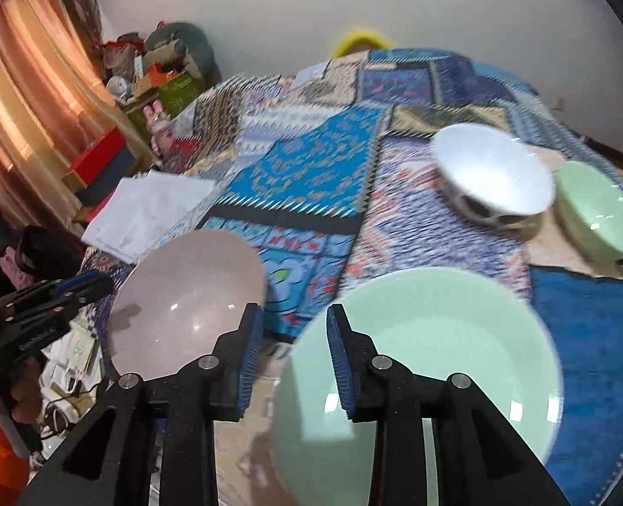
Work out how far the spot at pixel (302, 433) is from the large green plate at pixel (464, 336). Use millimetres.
128

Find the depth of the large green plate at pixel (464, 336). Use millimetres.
163

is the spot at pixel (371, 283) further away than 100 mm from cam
Yes

